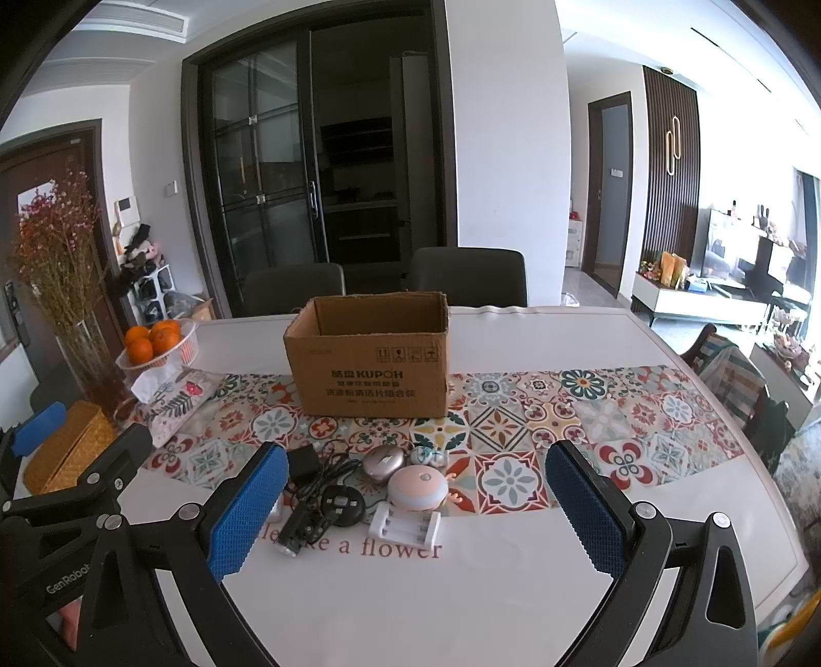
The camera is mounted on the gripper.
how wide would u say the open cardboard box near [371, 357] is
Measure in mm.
222 mm
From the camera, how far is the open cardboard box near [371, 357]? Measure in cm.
41.6 cm
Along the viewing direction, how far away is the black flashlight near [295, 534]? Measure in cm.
29.4 cm
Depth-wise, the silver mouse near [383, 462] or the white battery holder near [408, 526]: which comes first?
The white battery holder
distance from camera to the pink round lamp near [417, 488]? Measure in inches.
13.4 in
